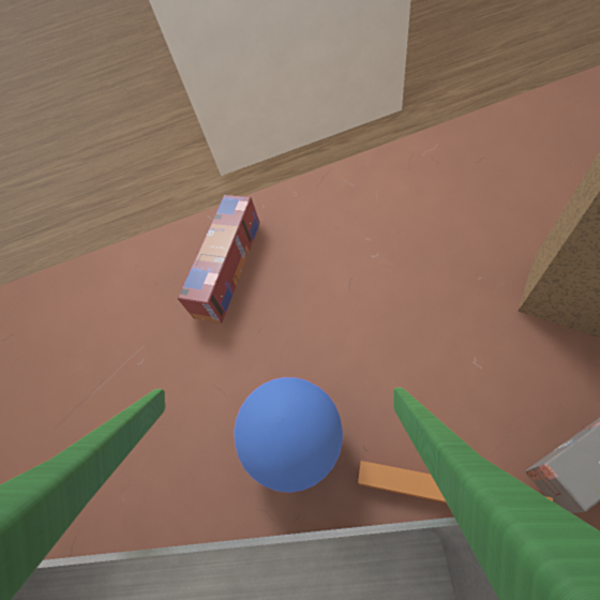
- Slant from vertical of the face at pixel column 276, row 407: 79 degrees
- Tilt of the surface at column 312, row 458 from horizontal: 50 degrees
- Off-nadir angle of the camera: 31 degrees
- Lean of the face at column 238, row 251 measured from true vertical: 0 degrees
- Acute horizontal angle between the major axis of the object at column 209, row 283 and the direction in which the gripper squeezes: 76 degrees
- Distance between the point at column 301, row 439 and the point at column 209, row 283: 12.6 cm
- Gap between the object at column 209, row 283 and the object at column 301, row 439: 7.0 cm
